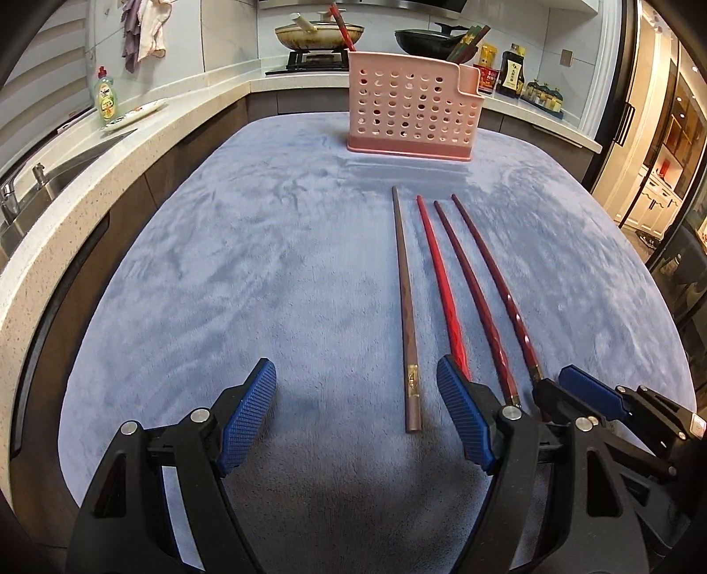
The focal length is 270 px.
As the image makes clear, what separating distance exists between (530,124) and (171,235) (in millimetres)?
1025

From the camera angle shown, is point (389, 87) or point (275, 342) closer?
point (275, 342)

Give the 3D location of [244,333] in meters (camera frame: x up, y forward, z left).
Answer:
(-0.030, 0.163, 0.070)

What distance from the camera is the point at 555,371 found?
0.479 ft

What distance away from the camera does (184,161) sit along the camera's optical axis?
15.19 inches

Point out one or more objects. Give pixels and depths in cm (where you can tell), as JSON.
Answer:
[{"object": "blue plush cloth", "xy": [264, 274], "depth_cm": 19.5}, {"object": "pink perforated holder", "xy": [413, 112], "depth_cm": 29.3}, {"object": "green dish soap bottle", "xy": [105, 95]}, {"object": "lidded pan", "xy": [318, 32]}]

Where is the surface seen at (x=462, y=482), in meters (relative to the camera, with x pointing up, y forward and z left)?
(-0.104, 0.108, -0.058)

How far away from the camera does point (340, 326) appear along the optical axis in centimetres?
16.9

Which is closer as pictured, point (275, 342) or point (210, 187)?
point (275, 342)

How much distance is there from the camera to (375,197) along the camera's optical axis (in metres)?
0.27

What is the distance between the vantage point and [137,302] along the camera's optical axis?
17.2cm

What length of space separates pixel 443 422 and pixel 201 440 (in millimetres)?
121

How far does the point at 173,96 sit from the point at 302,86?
0.42 meters

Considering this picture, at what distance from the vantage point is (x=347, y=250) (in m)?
0.21

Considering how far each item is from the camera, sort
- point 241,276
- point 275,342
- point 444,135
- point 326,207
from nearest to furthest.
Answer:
point 275,342 < point 241,276 < point 326,207 < point 444,135

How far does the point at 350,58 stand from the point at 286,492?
0.41 metres

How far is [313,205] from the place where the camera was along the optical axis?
0.827ft

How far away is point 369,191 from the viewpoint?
271 millimetres
